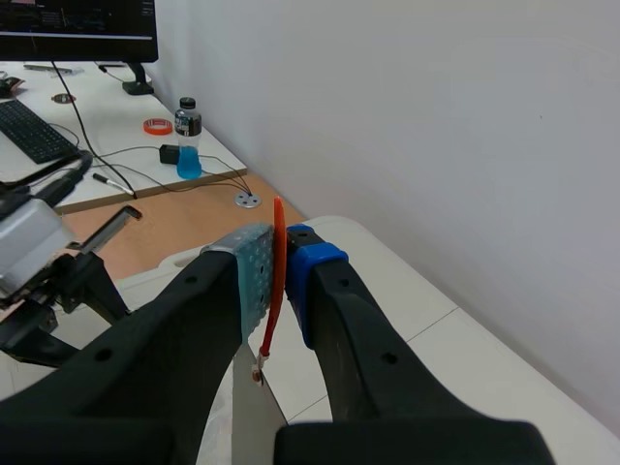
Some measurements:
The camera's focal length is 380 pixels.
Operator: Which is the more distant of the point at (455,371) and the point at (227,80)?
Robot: point at (227,80)
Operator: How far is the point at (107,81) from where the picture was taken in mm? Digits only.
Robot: 1548
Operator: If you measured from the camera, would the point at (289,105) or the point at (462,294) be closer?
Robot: point at (462,294)
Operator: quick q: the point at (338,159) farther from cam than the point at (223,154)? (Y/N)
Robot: N
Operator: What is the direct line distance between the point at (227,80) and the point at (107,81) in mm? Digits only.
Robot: 701
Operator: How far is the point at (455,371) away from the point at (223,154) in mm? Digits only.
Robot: 990
